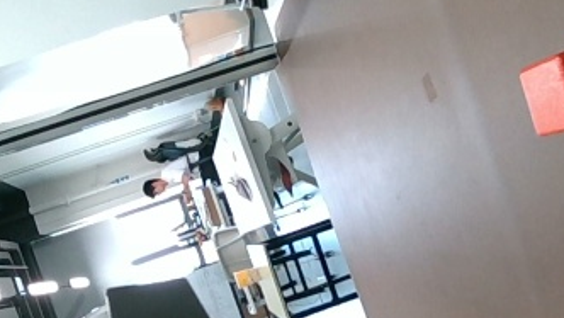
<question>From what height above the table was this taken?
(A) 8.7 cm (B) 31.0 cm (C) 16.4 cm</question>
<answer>B</answer>
